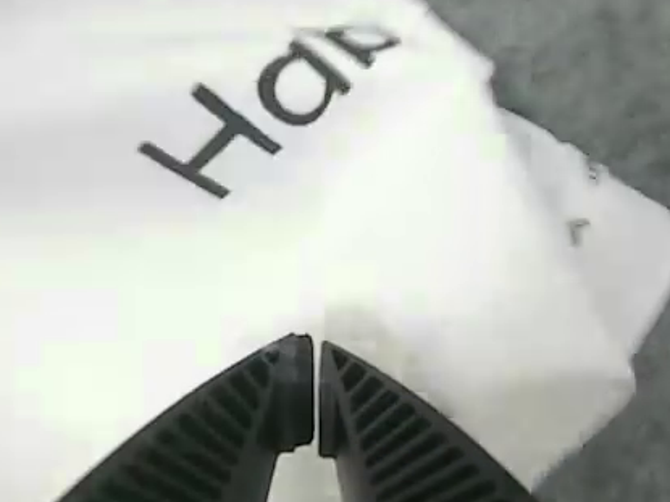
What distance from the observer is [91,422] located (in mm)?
145

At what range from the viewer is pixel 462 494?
0.093 m

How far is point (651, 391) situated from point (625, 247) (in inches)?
1.57

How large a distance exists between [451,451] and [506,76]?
0.338ft

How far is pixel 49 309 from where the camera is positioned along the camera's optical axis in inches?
5.67

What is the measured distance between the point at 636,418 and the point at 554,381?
35mm

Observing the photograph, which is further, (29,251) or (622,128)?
(622,128)

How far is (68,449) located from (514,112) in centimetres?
12.2

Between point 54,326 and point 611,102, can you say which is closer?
point 54,326

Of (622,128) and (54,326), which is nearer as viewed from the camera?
(54,326)

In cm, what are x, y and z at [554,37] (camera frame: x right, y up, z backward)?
(5.3, 5.2, -17.5)

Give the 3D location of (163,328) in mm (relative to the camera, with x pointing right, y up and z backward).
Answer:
(-34, -15, -147)

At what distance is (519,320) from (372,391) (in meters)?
0.054

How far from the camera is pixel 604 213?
0.553ft

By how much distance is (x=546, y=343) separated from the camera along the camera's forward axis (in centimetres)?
16.1

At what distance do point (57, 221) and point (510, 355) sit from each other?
0.098m

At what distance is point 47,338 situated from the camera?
0.472ft

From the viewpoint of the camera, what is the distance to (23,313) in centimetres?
14.3

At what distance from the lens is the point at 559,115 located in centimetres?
17.5

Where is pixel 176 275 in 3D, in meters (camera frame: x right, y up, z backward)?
(-0.032, -0.005, -0.147)

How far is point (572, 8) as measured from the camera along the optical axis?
0.175 meters
